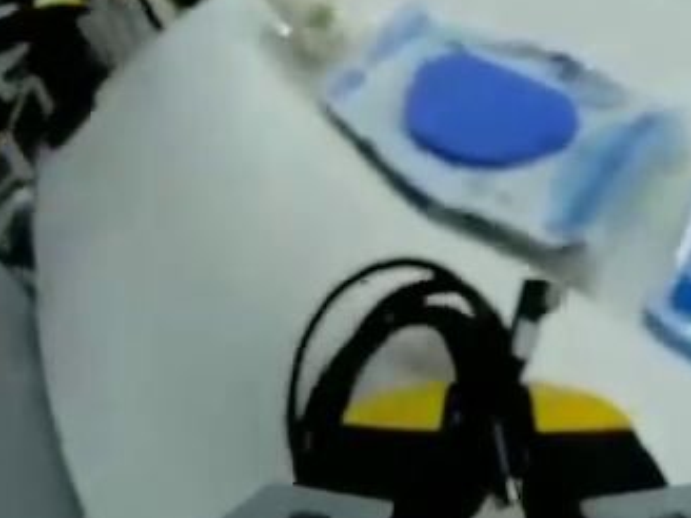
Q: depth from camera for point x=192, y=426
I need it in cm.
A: approximately 22.2 cm
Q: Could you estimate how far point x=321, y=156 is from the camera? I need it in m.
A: approximately 0.277 m
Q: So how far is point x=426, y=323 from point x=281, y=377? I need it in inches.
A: approximately 3.5 in
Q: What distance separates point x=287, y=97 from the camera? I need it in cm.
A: approximately 32.8 cm
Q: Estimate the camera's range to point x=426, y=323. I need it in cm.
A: approximately 15.8 cm
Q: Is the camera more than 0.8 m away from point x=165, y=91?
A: no
